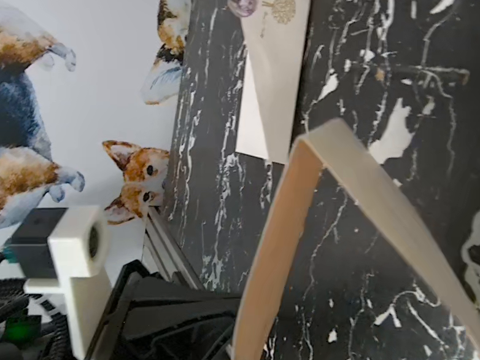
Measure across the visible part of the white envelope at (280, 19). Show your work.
Physical size ≈ 4.7 cm
Endpoints: (251, 16), (306, 23)
Apparent size = sqrt((306 - 251)^2 + (23 - 16)^2) = 55 px
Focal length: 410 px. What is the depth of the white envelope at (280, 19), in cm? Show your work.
Distance from the camera = focal length * physical size / apparent size = 410 * 4.7 / 55 = 35.0 cm
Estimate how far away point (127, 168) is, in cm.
74.7
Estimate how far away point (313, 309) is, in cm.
30.5
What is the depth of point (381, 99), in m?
0.260
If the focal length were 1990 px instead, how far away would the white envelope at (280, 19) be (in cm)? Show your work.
Distance from the camera = focal length * physical size / apparent size = 1990 * 4.7 / 55 = 170.1 cm
